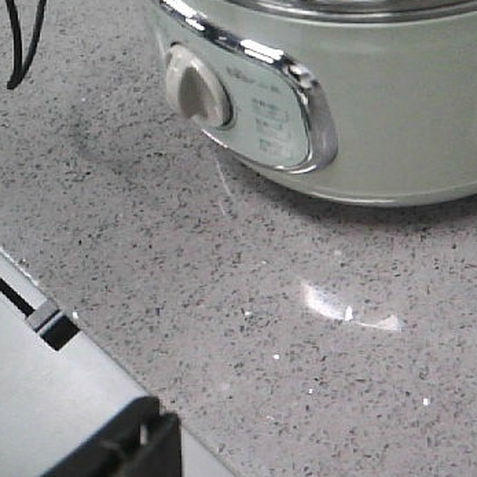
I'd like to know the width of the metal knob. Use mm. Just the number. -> 37
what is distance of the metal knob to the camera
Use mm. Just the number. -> 297
